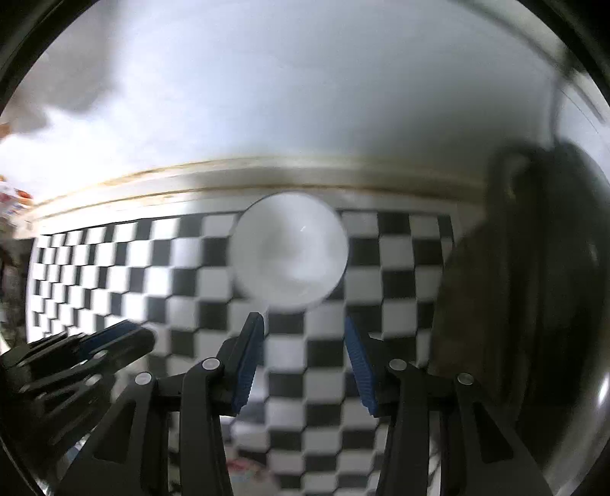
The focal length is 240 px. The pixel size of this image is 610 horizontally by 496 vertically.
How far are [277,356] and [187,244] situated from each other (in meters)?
0.134

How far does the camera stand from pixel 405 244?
0.215m

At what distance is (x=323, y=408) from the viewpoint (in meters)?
0.175

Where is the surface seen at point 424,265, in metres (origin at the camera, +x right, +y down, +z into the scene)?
(0.108, 0.014, 0.210)

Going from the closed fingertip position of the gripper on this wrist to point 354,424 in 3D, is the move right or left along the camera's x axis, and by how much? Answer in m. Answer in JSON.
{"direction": "right", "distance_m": 0.038}

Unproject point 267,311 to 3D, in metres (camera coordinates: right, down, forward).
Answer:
(-0.038, 0.052, 0.197)

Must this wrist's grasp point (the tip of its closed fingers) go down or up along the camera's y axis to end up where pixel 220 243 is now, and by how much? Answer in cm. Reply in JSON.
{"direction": "up", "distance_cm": 4.4}

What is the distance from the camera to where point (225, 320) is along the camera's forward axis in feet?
0.626

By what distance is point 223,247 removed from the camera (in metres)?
0.209

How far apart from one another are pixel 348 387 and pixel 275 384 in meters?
0.064

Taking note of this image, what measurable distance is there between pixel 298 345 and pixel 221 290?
0.082m

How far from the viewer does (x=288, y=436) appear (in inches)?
6.56

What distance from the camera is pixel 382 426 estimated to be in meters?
0.170

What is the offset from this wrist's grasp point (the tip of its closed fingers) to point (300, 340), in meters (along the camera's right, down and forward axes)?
(-0.010, 0.038, 0.062)

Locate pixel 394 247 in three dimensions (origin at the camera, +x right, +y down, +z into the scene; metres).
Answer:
(0.077, -0.004, 0.214)

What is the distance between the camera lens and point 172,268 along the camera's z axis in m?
0.201

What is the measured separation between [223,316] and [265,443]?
129mm

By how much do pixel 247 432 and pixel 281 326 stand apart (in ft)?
0.373

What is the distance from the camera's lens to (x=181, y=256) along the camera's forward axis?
203 mm

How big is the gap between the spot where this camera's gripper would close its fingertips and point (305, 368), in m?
0.083

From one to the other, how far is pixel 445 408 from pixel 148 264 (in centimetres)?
26.1

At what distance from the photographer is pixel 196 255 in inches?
8.03
